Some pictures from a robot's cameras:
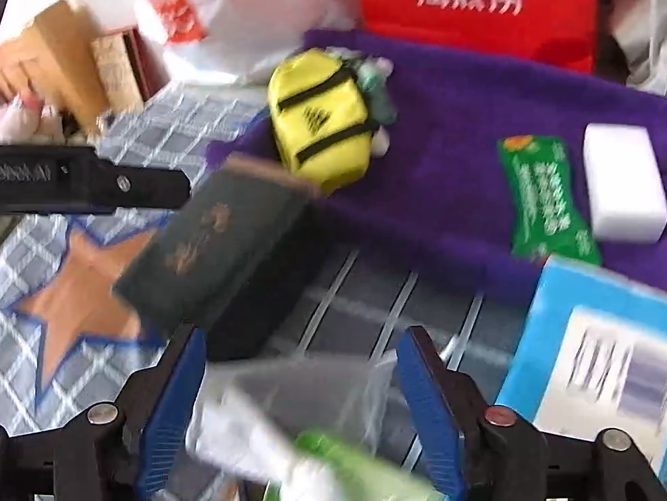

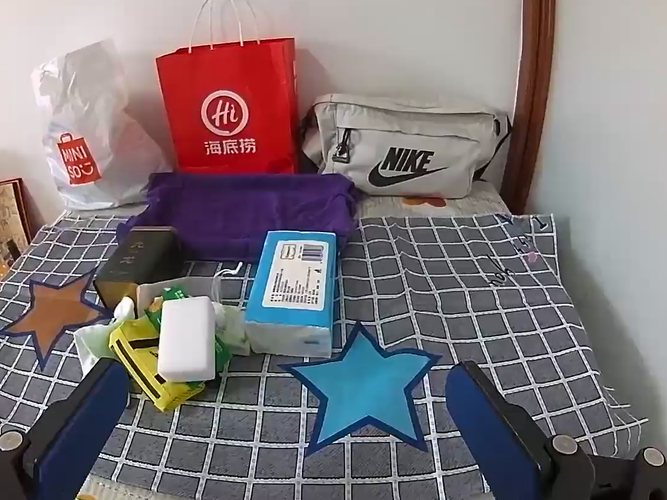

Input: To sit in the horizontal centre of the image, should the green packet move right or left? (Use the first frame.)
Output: left
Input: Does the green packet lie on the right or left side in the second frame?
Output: left
